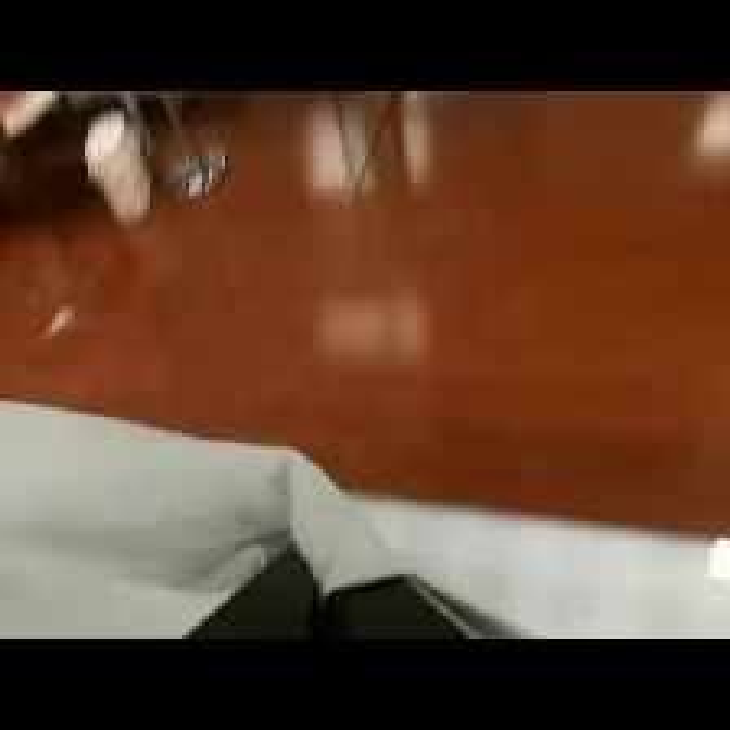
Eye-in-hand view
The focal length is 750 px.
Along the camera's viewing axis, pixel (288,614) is 0.14 m out.
